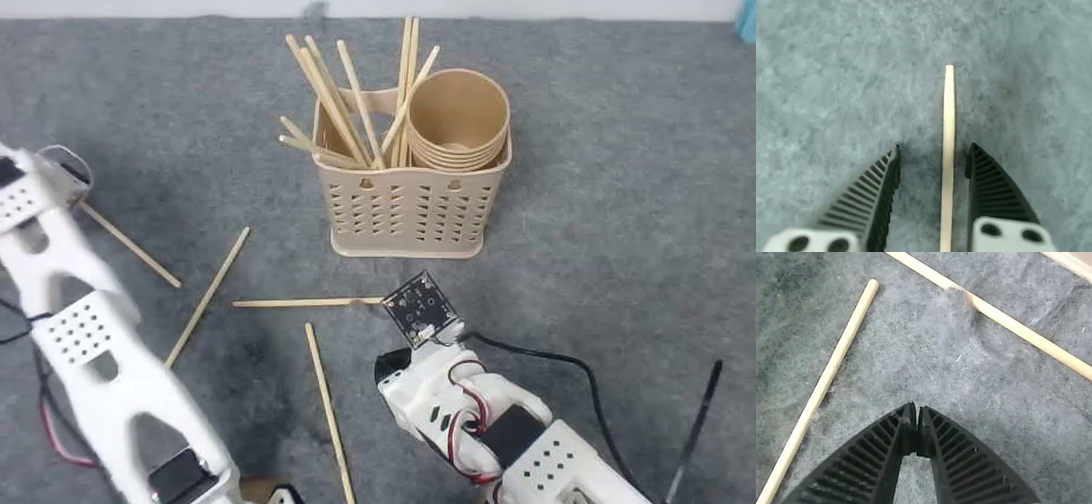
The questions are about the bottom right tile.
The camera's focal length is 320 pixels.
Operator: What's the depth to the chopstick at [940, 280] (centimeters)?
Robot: 16.9 centimeters
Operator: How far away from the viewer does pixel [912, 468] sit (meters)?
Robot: 0.151 meters
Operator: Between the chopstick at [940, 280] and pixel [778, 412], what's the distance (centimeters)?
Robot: 10.6 centimeters
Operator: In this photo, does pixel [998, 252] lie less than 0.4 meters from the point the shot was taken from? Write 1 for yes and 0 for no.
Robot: 1
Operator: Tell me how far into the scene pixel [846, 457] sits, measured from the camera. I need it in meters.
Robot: 0.099 meters
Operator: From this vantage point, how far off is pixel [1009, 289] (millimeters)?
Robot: 165 millimeters
